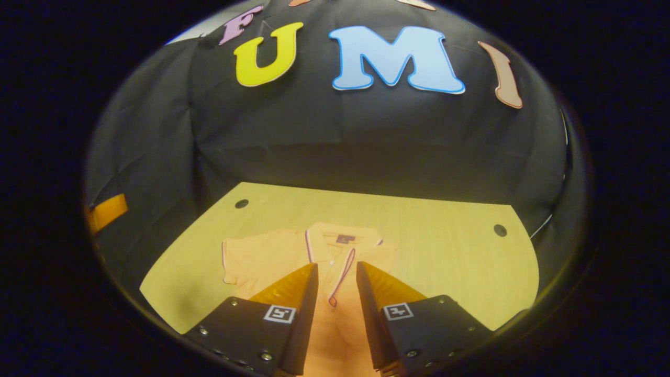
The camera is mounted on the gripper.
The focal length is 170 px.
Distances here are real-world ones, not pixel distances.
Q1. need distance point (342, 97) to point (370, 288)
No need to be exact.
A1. 479 mm.

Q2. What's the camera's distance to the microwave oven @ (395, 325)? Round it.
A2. Not visible.

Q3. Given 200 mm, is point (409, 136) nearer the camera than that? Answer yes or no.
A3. No.

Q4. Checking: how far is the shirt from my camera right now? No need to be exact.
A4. 334 mm.

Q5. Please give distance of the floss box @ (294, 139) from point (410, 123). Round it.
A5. Not in this picture.

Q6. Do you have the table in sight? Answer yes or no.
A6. Yes.

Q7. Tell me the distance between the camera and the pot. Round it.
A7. Not in frame.

